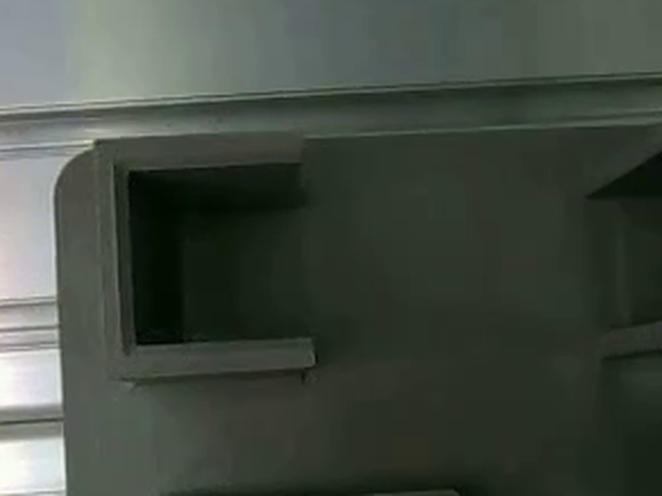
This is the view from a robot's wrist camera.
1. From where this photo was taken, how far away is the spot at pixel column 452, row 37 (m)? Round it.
0.20
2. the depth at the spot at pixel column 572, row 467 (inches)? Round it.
7
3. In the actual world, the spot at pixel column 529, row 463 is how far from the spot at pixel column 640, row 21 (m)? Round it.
0.10
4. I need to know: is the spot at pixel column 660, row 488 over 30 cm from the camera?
No.
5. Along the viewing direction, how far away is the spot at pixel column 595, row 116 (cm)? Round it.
20
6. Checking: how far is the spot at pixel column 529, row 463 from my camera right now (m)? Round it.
0.18
